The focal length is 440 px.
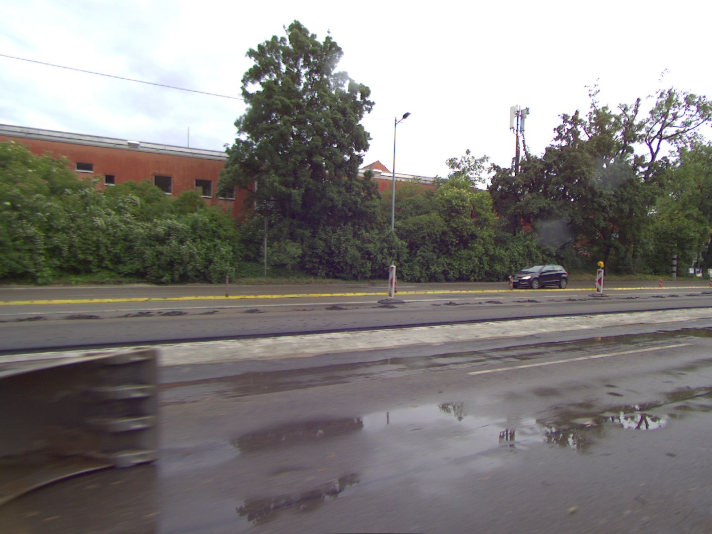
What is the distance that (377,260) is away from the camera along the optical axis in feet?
86.1

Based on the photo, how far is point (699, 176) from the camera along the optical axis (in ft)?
136

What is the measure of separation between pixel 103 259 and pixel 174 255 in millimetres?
3091

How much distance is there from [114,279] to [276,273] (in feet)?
25.0

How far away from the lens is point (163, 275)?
20.9 metres

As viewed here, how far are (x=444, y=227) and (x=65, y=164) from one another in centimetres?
2195

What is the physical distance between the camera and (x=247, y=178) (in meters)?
25.5

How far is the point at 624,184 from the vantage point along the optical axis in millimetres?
32847

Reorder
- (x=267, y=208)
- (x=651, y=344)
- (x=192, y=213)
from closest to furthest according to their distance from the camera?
(x=651, y=344) < (x=192, y=213) < (x=267, y=208)

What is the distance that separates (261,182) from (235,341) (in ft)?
61.9

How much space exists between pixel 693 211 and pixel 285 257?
48.4 meters

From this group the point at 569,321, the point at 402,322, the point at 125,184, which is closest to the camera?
the point at 402,322

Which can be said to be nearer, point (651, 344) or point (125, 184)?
point (651, 344)

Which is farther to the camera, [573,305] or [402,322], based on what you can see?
[573,305]

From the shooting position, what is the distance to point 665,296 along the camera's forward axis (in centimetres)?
1881

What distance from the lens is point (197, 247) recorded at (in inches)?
866

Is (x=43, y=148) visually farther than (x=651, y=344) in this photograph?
Yes

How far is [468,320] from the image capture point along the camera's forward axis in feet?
36.2

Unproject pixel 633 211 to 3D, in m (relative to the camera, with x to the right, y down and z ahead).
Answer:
(22.30, -4.30, 33.99)

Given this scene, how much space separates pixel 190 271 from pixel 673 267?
46.7 metres

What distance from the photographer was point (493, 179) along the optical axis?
34452 millimetres

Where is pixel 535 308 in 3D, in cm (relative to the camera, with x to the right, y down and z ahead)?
(553, 123, 1323)

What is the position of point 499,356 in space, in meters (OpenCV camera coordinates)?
(2.42, 1.44, 7.23)
